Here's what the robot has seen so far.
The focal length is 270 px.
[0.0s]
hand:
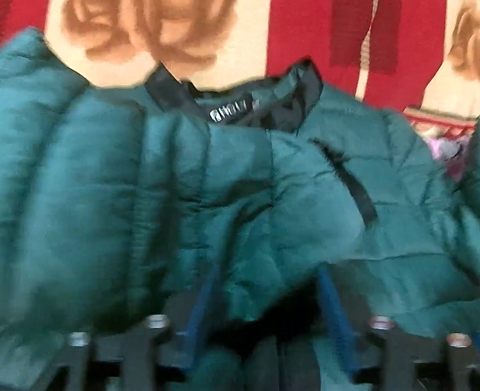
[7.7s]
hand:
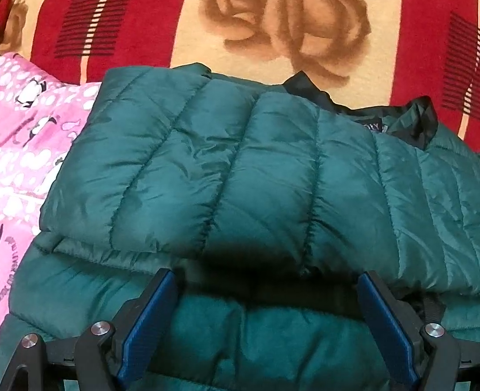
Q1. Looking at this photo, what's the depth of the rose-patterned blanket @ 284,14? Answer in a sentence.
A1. Its depth is about 26.0 cm.

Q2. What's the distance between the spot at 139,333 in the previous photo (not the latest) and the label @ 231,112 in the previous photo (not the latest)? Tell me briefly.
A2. Around 20.2 cm.

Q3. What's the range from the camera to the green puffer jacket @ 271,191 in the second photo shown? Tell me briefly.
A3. Roughly 14.1 cm.

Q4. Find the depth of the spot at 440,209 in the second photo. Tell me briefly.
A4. Depth: 16.9 cm.

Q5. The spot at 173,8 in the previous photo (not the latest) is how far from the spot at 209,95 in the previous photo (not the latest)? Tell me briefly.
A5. ~11.0 cm

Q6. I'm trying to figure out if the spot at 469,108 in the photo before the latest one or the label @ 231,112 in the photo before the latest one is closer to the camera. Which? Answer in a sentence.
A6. The closer one is the label @ 231,112 in the photo before the latest one.

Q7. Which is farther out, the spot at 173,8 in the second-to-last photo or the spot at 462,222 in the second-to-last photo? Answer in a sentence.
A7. The spot at 173,8 in the second-to-last photo is further away.

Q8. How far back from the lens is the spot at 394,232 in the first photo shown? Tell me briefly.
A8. About 19.2 cm from the camera.

